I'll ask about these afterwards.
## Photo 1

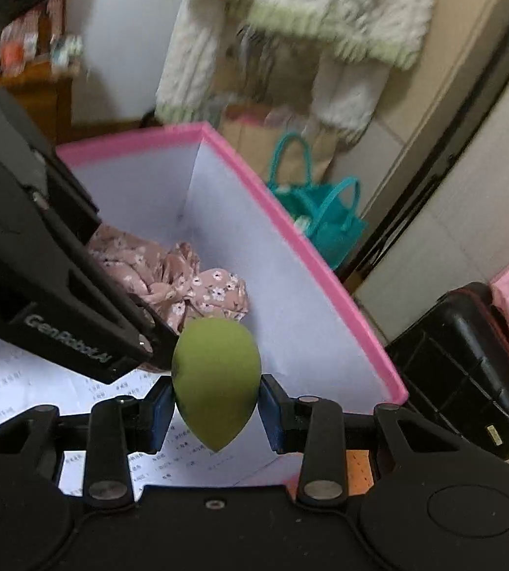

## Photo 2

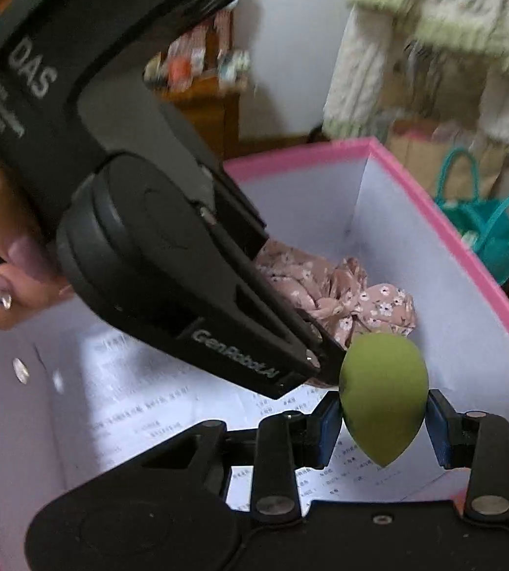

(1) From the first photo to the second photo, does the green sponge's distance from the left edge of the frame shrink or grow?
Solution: grow
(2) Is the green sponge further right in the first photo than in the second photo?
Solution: no
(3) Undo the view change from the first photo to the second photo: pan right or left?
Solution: right
